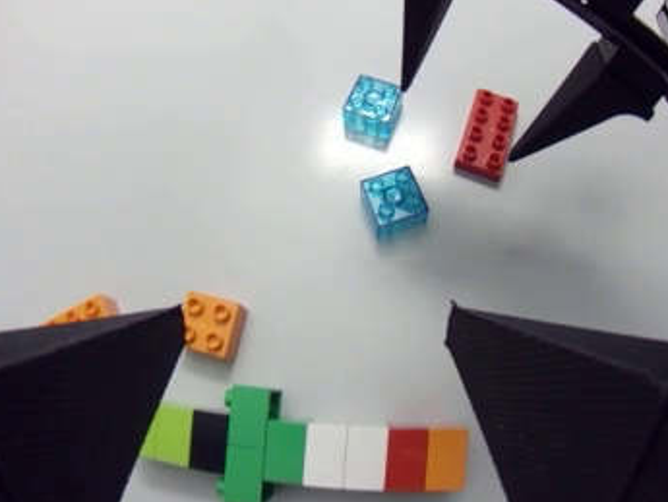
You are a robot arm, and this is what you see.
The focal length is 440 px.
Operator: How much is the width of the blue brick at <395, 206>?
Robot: 32 mm
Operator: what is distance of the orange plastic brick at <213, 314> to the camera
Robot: 225 mm
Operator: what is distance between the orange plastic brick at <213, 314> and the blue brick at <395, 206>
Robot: 116 mm
